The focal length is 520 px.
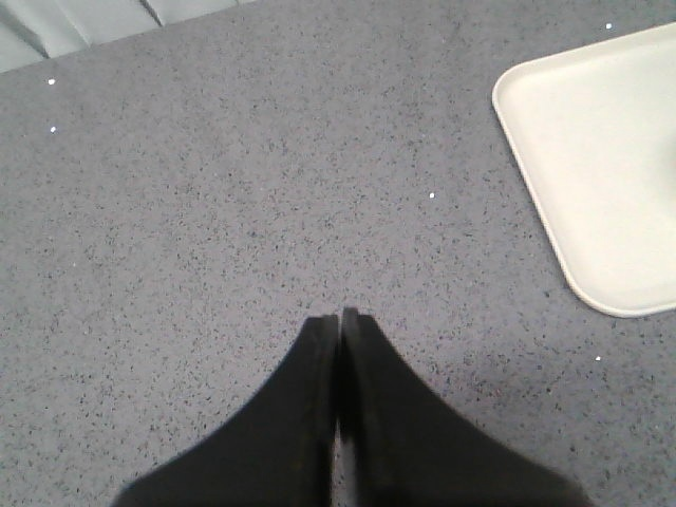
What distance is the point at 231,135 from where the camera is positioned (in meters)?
0.47

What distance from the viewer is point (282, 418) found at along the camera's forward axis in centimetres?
7.6

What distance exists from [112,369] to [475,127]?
0.33 m

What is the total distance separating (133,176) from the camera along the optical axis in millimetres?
473

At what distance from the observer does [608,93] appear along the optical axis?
0.40 m

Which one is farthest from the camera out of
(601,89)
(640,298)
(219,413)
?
(601,89)

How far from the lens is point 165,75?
1.763 ft

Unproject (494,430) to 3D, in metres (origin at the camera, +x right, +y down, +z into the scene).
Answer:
(0.091, 0.116, 0.303)

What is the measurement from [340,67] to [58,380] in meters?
0.35

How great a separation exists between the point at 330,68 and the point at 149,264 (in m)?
0.24

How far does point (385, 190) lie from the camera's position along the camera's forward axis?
405 millimetres

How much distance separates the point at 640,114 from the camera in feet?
1.27

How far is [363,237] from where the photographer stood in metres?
0.39

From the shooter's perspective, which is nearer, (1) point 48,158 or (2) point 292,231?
(2) point 292,231

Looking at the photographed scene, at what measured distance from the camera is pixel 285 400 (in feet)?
0.27

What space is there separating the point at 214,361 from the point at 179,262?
0.09 meters

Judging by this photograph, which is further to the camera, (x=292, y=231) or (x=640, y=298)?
(x=292, y=231)

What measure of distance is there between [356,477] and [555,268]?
0.29 m

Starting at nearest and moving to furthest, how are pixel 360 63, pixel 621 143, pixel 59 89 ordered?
pixel 621 143 < pixel 360 63 < pixel 59 89

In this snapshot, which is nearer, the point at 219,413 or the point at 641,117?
the point at 219,413

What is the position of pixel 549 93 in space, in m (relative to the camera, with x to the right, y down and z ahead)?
(0.168, -0.109, 0.416)

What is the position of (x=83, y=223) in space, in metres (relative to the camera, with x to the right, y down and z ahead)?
(-0.223, -0.006, 0.456)

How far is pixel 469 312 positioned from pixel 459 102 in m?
0.19
